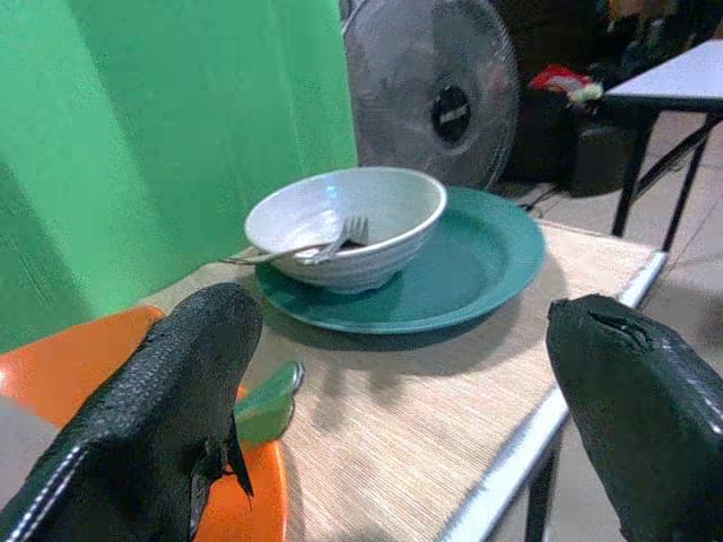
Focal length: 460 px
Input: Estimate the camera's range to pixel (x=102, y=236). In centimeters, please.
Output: 41.0 centimeters
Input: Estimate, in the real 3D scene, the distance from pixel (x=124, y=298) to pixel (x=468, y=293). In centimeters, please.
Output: 32.0 centimeters
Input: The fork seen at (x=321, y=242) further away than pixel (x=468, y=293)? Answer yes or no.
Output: Yes
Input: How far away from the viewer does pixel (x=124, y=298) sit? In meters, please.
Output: 0.440 meters
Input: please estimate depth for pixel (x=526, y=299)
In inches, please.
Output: 13.6 inches
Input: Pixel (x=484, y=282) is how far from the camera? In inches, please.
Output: 14.2 inches
